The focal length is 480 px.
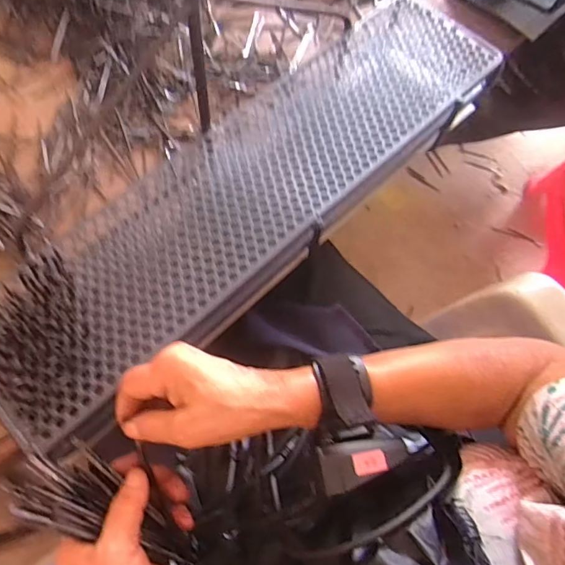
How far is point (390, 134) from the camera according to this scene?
0.499 meters

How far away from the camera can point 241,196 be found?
0.450 metres

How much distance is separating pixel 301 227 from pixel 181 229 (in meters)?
0.109

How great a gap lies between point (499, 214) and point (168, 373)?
115.6 cm

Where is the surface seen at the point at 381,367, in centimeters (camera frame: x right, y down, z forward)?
(6.7, 5.8, 33.2)

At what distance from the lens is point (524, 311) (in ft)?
1.499

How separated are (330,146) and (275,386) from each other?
274mm

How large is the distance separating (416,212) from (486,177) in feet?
0.759

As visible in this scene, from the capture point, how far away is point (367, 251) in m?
1.227

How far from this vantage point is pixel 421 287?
44.67 inches

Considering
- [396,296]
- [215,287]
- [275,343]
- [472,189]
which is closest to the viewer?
[215,287]

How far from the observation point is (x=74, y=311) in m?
0.394

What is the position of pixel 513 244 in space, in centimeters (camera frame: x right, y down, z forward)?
(54.1, -8.9, 117.1)

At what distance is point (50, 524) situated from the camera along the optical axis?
287 millimetres

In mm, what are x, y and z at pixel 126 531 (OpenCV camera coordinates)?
(-99, 158, 295)

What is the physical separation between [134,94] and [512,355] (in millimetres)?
481

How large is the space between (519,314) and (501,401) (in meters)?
0.155

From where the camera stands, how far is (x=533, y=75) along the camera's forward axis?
85.8cm

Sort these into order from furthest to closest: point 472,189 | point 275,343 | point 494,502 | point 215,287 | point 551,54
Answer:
point 472,189 > point 551,54 > point 275,343 > point 215,287 > point 494,502

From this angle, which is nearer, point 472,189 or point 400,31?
point 400,31

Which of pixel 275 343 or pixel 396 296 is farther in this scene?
pixel 396 296

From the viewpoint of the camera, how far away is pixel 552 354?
13.53 inches

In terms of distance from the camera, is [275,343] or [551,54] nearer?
[275,343]
